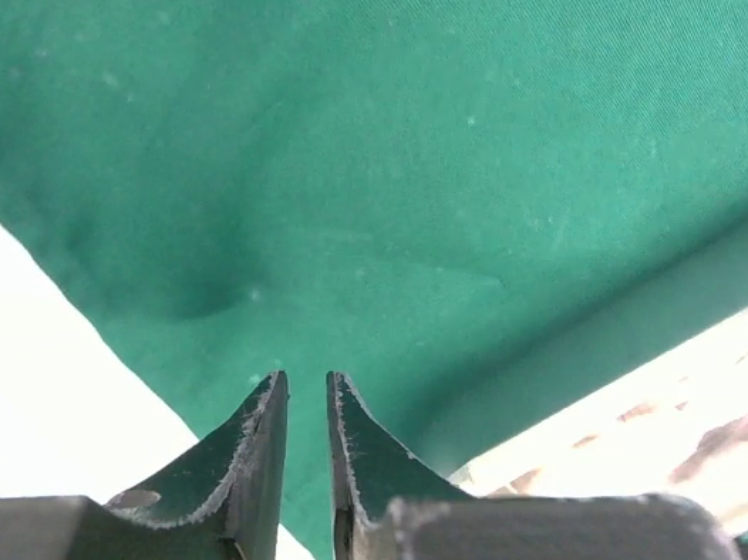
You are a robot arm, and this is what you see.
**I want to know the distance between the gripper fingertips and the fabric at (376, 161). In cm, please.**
6.4

